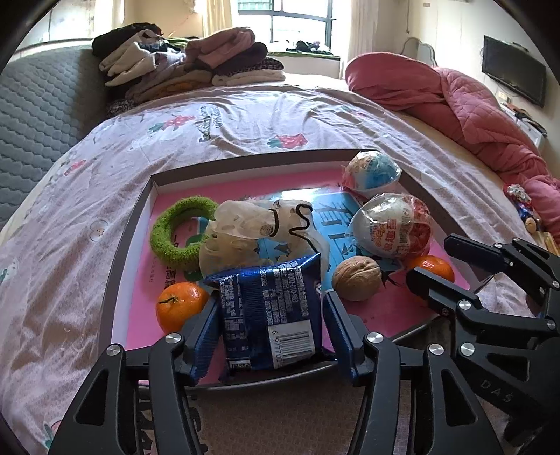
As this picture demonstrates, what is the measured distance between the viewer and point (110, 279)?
0.122 m

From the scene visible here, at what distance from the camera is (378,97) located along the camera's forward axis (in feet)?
1.940

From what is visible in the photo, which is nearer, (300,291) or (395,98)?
(300,291)

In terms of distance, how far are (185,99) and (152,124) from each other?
0.257 metres

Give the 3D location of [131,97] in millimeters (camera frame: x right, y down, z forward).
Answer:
(-774, -758, 766)

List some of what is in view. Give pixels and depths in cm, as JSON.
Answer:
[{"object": "tray", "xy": [139, 223], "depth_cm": 18.2}]

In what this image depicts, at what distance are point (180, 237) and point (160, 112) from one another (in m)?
0.548

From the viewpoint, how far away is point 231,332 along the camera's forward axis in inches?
3.86

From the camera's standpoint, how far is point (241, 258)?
133 millimetres

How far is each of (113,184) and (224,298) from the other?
0.292m

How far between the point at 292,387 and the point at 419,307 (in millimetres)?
111

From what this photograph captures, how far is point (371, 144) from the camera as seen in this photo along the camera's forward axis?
34.3 cm

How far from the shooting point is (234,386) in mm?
81

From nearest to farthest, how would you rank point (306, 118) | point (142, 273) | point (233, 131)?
point (142, 273) < point (233, 131) < point (306, 118)

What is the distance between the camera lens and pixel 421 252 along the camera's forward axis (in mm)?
142

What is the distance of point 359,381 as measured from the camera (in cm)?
6.1

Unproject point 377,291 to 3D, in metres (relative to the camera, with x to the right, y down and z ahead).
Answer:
(0.068, 0.035, 0.133)

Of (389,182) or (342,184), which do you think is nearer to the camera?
(389,182)
